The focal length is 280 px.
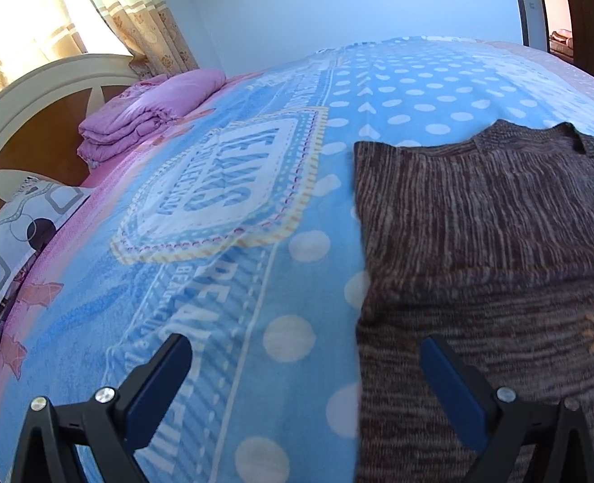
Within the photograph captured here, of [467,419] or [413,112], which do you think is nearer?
[467,419]

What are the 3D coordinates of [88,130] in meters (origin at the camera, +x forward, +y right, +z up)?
(0.722, -0.752, 0.414)

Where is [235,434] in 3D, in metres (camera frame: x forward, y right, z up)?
(0.116, -0.033, -0.100)

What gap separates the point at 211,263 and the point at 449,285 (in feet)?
0.566

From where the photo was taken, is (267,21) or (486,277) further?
(267,21)

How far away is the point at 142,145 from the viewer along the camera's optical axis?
0.640m

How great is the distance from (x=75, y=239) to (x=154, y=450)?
0.430m

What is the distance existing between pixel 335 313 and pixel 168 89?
96.1 centimetres

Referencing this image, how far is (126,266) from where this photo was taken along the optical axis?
0.257 meters

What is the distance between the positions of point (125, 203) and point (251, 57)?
195.3 cm

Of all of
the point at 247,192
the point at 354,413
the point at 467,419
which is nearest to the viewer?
the point at 467,419

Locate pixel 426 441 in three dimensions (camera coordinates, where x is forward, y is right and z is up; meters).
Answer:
(0.088, 0.057, -0.088)

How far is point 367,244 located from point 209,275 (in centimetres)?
12.0

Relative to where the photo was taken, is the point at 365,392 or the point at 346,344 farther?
the point at 346,344

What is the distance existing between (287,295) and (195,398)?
87 mm

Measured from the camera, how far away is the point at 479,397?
0.187ft

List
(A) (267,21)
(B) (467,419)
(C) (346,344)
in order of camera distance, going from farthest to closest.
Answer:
(A) (267,21) → (C) (346,344) → (B) (467,419)

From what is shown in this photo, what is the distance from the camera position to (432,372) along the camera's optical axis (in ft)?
0.281

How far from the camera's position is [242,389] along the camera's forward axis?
5.28 inches

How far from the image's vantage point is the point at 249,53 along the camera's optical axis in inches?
69.39

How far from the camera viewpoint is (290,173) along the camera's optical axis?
27.8cm

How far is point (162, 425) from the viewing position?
4.97 inches

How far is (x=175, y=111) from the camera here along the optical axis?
721mm
